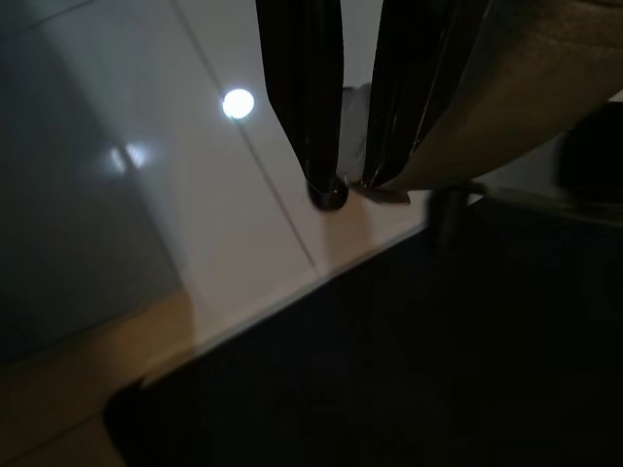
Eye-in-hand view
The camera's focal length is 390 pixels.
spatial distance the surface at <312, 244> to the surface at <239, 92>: 29.4cm
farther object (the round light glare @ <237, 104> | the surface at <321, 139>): the round light glare @ <237, 104>
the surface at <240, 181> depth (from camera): 67.1cm
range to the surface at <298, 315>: 66.4cm
